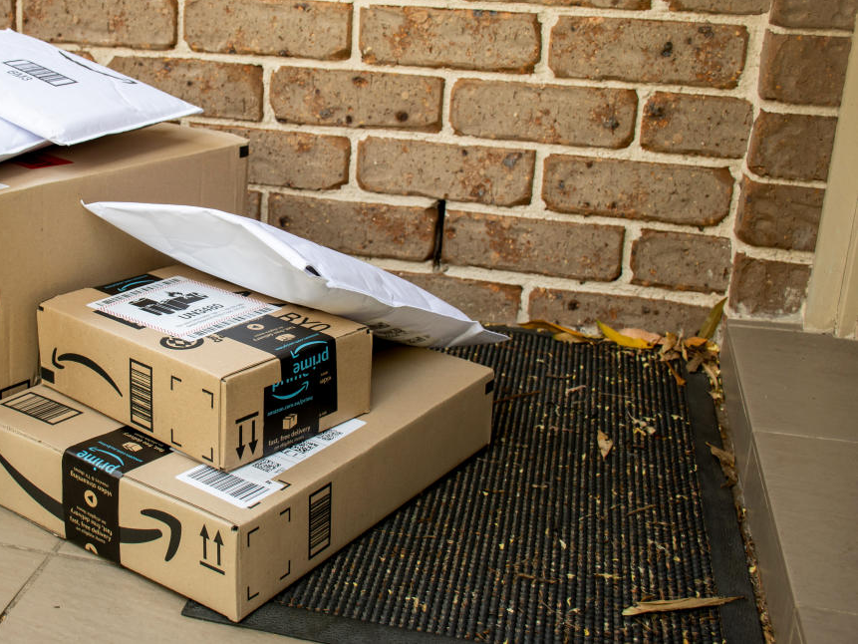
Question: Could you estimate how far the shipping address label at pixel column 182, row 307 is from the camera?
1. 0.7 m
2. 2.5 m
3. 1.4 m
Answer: 3

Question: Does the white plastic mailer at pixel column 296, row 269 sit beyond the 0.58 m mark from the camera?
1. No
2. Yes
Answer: 2

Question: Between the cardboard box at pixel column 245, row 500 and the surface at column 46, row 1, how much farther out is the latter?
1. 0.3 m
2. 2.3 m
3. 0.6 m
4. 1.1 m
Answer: 3

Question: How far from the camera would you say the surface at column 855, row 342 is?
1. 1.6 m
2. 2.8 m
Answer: 1

